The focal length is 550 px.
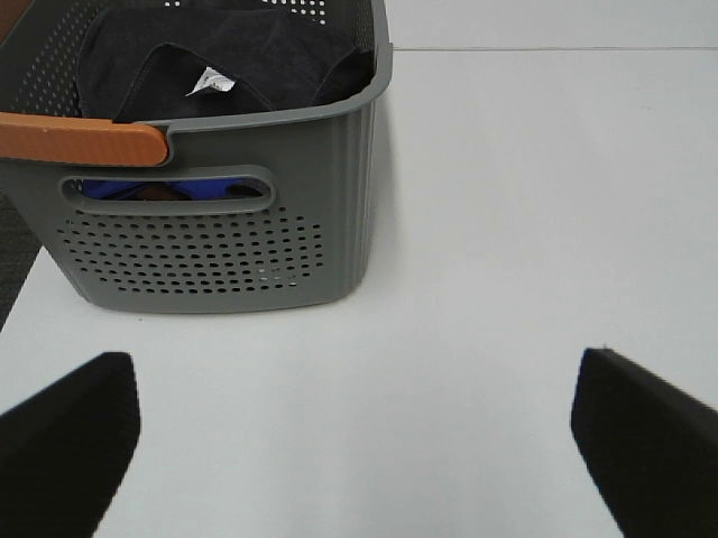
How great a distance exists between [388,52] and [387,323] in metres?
0.195

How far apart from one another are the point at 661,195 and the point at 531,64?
0.233 meters

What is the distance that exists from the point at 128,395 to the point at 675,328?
419 mm

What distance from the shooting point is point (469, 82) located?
63.5 centimetres

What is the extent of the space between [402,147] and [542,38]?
0.926ft

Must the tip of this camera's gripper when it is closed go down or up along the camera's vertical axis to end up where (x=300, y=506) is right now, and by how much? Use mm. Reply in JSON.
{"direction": "down", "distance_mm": 124}

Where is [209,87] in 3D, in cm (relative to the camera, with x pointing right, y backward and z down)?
(-11.3, -42.6, -12.0)

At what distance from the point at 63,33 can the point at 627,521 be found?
0.484 metres

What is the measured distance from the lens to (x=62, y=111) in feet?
1.400

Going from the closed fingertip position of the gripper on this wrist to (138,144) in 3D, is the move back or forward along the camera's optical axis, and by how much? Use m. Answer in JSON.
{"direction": "forward", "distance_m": 0.148}

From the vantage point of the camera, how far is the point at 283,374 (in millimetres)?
389

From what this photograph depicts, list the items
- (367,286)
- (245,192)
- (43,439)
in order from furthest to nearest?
(367,286) > (245,192) > (43,439)

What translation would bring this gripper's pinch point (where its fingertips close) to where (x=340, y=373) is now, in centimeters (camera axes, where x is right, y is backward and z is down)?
(-1.1, -26.9, 5.9)

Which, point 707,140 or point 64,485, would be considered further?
point 707,140

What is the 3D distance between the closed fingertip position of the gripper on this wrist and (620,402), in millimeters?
52

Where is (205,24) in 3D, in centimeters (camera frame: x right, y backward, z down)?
(-13.6, -50.5, -20.0)

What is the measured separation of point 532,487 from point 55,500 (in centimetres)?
31.4

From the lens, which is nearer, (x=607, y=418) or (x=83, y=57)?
(x=607, y=418)

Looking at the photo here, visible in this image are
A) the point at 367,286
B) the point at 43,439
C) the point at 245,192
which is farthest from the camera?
the point at 367,286

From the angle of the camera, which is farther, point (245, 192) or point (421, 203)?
point (421, 203)

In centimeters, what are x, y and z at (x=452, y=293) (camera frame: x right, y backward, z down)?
(7.6, -43.8, 3.9)

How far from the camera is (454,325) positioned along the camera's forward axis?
41.8 cm

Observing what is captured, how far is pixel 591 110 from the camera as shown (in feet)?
1.975

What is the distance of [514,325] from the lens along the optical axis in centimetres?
41.9

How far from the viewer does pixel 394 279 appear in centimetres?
44.6

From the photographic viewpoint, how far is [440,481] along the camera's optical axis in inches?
13.48

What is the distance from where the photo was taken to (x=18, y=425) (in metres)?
0.085
